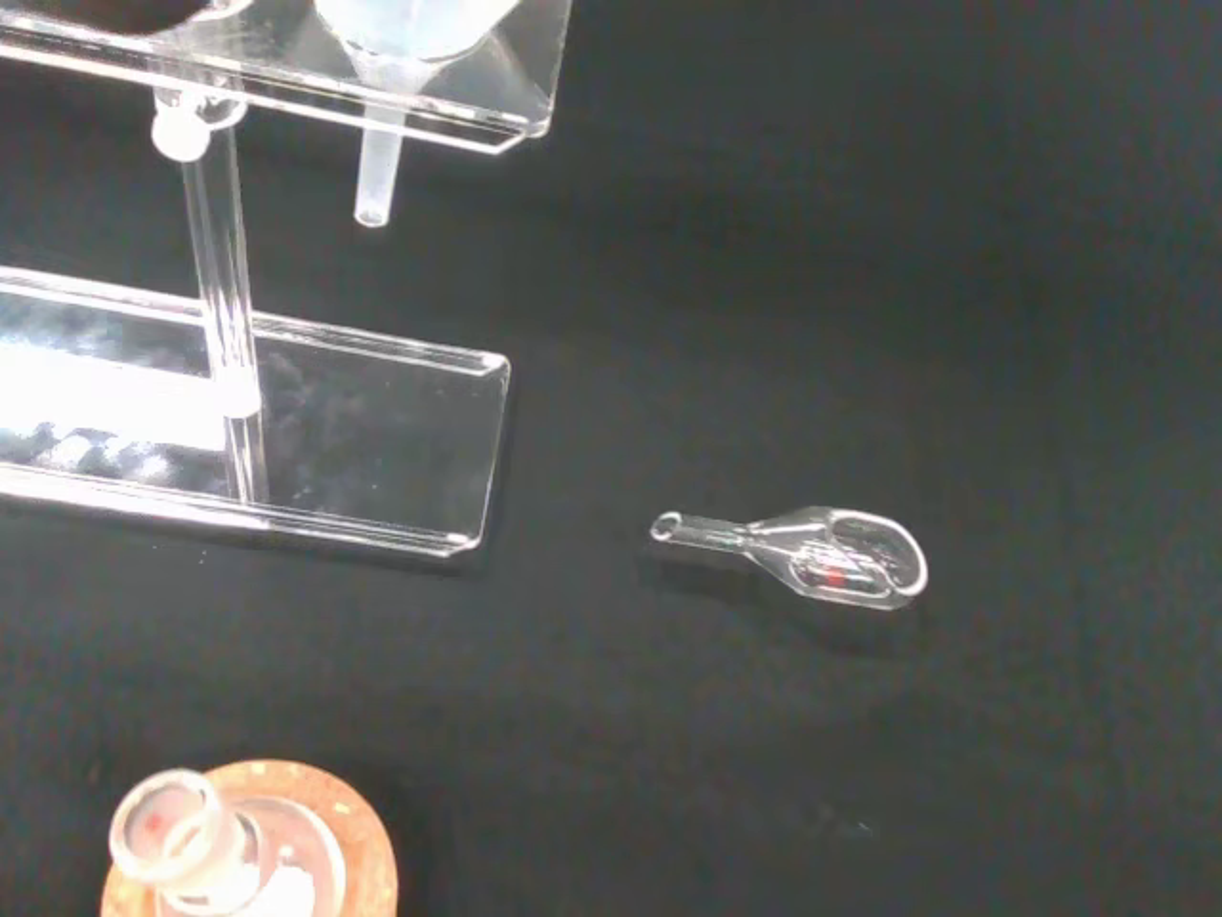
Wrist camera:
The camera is 37.4 cm above the table.
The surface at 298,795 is 3.4 cm above the table.
